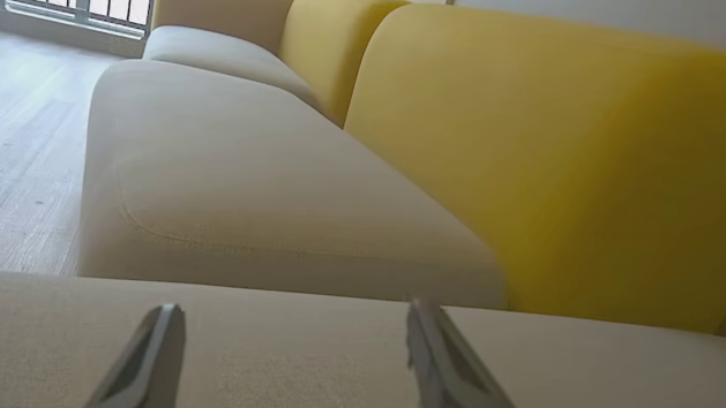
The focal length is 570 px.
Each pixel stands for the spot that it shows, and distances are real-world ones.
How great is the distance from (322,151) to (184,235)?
429mm

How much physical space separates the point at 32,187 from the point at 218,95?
52.1cm

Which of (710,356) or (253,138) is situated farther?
(253,138)

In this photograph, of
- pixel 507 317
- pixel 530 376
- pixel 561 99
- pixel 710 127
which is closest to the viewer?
pixel 530 376

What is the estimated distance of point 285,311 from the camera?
1.427 ft

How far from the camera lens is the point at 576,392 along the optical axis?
1.445 feet

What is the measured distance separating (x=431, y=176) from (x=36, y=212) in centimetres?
84.2

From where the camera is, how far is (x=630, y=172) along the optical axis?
72.7cm

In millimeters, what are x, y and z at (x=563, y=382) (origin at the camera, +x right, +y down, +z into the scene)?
(152, 136, 449)

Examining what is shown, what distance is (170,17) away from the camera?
242.0 centimetres

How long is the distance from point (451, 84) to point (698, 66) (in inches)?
18.00

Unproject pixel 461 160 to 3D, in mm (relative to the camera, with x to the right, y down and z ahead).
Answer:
(165, -74, 1009)

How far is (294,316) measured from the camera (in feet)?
1.414

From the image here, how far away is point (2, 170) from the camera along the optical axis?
131.2 cm

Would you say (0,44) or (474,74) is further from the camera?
(0,44)

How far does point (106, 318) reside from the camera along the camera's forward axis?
364 mm

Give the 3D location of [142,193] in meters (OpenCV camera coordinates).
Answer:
(-0.263, -0.014, 0.656)

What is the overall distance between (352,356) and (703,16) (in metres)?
0.897

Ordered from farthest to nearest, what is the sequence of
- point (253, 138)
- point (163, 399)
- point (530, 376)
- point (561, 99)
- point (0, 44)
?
point (0, 44)
point (253, 138)
point (561, 99)
point (530, 376)
point (163, 399)

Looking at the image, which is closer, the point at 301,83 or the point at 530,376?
the point at 530,376

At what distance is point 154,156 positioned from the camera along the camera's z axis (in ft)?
2.446

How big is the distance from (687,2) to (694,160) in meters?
0.440

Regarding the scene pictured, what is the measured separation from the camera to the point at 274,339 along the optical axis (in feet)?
1.297
